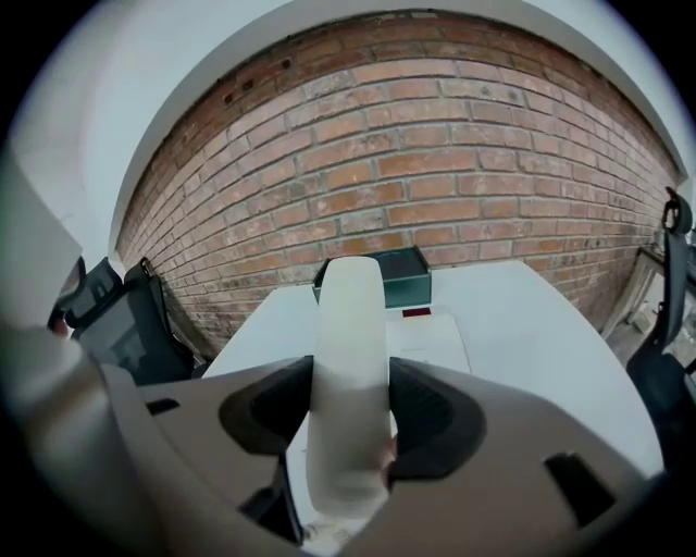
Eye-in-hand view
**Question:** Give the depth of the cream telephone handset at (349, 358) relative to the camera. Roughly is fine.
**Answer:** 9 cm

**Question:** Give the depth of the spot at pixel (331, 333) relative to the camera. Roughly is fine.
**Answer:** 10 cm

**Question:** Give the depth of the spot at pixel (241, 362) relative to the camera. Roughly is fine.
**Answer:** 29 cm

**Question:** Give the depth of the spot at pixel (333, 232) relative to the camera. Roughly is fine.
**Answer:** 43 cm

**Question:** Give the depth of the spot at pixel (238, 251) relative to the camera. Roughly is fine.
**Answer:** 52 cm

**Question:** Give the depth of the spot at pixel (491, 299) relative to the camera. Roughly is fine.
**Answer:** 29 cm

